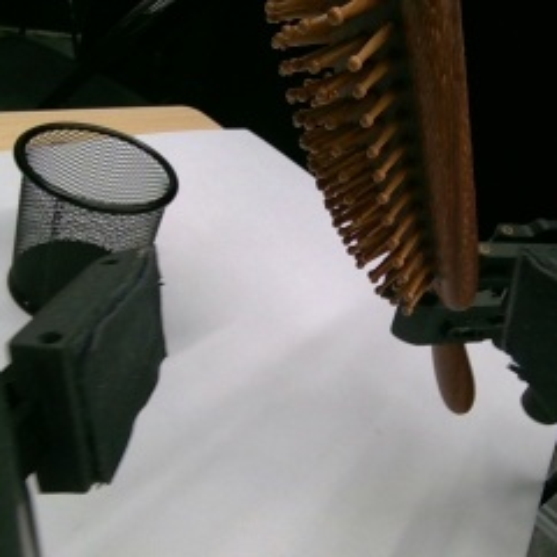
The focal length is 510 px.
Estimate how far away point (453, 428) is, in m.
0.399
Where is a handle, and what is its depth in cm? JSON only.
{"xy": [453, 365], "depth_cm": 23.9}
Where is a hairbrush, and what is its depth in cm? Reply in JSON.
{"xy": [381, 91], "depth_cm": 12.4}
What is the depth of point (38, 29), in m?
2.070
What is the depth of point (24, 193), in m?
0.274
